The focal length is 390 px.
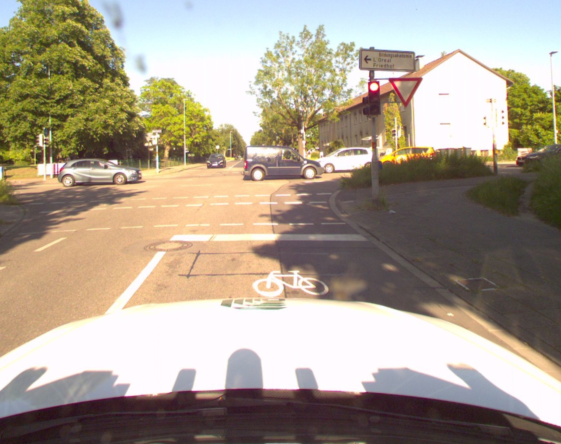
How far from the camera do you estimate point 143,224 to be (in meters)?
8.44

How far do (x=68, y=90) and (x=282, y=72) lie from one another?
1802cm

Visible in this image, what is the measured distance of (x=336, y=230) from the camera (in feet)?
25.3

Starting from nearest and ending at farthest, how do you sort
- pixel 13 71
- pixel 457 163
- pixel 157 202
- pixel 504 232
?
pixel 504 232
pixel 157 202
pixel 457 163
pixel 13 71

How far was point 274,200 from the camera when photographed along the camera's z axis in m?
12.0

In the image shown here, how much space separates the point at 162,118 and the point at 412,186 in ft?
158

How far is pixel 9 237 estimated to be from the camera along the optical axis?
7.71 metres

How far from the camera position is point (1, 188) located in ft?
43.8

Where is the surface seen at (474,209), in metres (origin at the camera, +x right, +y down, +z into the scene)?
(4.09, -0.31, 8.90)

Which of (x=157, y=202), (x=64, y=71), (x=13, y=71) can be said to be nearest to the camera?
(x=157, y=202)

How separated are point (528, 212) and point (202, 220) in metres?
6.73

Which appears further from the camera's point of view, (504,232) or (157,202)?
(157,202)

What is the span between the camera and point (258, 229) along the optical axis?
308 inches

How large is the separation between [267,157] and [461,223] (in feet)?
43.4

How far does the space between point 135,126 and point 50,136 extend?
20.8ft

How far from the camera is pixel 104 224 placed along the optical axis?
8691mm

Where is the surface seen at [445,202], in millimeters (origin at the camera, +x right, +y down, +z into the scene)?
(3860, -521, 9814)

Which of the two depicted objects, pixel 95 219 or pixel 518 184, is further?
pixel 518 184

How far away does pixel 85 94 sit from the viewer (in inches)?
1119

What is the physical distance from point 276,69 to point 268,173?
71.8 ft

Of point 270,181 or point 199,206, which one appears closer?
point 199,206

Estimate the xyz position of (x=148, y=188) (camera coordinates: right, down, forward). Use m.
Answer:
(-6.00, -1.46, 17.35)

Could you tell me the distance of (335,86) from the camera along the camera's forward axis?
3401cm
